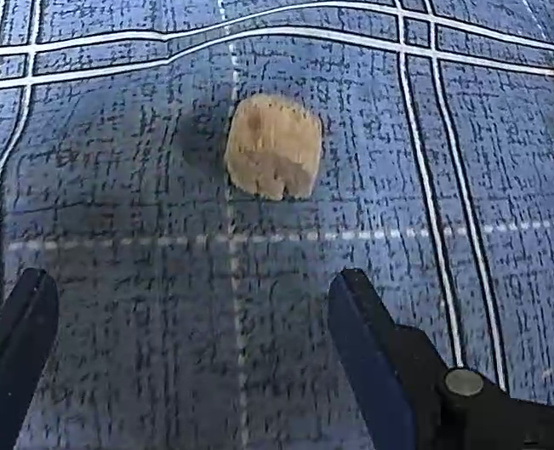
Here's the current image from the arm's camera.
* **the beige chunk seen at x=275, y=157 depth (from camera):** 5.6 inches
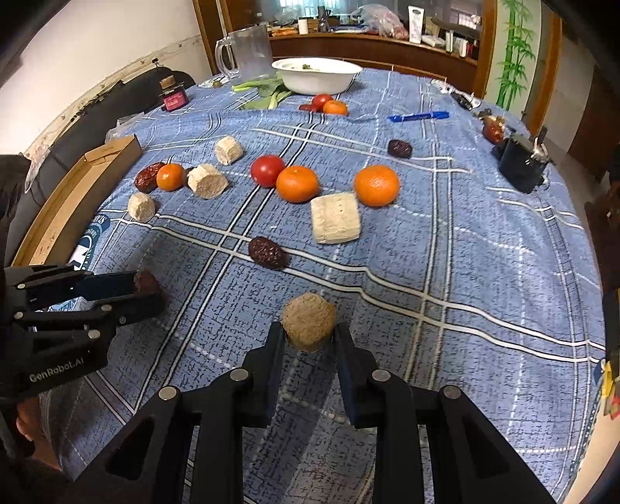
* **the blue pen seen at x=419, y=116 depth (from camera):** 10.4 inches
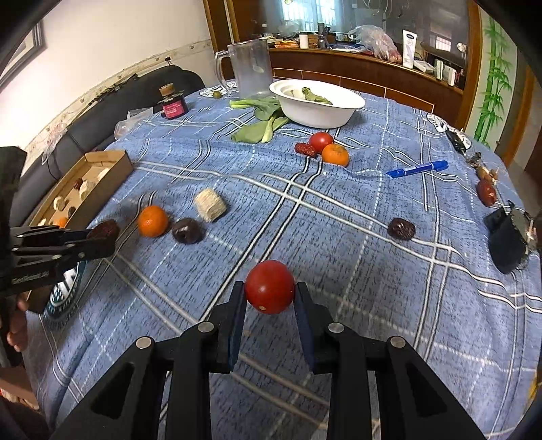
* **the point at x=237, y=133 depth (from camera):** 11.6 inches
